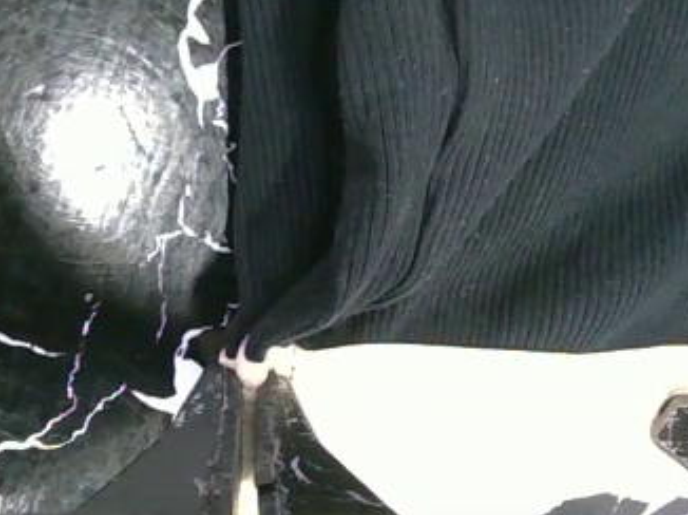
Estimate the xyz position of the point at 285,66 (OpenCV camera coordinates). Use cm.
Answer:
(-1.0, -3.2, 14.0)

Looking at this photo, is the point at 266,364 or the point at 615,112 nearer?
the point at 266,364

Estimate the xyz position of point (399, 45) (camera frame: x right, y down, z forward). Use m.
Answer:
(0.009, -0.035, 0.137)

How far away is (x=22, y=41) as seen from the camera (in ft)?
0.403

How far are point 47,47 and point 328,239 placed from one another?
56mm

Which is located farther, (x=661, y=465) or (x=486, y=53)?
(x=661, y=465)

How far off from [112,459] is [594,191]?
4.33 inches

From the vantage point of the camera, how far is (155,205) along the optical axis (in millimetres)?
139

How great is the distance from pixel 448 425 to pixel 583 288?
40mm

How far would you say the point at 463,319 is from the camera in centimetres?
16.3

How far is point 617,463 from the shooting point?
0.186 meters

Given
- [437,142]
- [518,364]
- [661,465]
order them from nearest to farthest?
[437,142] < [518,364] < [661,465]

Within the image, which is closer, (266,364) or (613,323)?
(266,364)

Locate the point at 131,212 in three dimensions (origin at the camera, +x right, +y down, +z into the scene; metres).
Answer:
(-0.036, -0.008, 0.137)

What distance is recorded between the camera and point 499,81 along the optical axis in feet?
0.496

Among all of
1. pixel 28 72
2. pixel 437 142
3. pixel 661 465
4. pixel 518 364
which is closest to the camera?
pixel 28 72

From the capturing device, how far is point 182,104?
137 mm

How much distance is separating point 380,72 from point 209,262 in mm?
44

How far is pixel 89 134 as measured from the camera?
131mm

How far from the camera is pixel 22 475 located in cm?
13.8

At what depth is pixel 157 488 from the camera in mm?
90

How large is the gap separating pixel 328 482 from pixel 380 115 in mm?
65

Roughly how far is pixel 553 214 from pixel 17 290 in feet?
0.344
